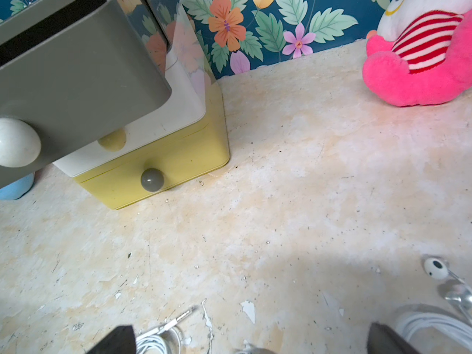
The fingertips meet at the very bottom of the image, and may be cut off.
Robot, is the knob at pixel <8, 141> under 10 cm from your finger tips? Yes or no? No
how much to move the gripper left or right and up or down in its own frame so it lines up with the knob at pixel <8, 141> 14.6 cm to the left and 4.9 cm up
